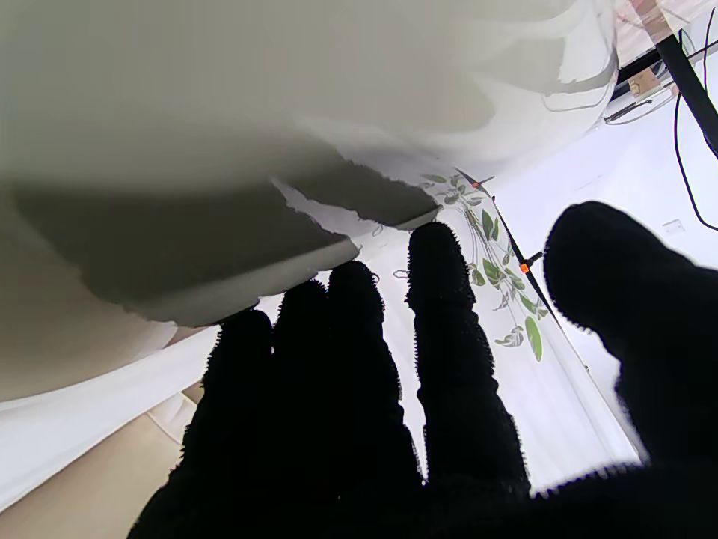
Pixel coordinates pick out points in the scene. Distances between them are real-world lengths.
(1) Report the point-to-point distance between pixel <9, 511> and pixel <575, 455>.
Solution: around 1.023m
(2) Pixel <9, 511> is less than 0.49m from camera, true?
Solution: yes
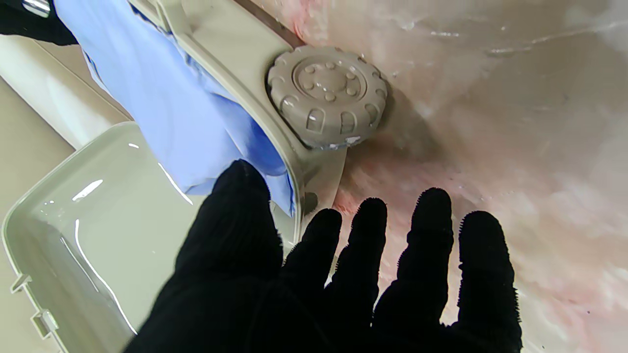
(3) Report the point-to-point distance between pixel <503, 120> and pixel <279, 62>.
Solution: around 0.101m
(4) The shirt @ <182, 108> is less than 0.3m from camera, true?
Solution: yes
